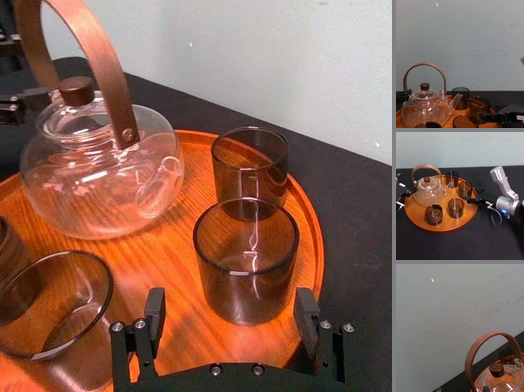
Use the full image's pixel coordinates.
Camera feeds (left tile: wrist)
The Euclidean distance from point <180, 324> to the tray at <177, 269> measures 4.8 centimetres.
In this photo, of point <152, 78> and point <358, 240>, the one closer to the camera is point <358, 240>.
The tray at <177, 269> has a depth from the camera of 26.0 centimetres.
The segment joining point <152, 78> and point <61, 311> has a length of 48.1 centimetres.
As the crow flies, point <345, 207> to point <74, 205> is 24.1 centimetres.
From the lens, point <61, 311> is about 23.7 centimetres away.
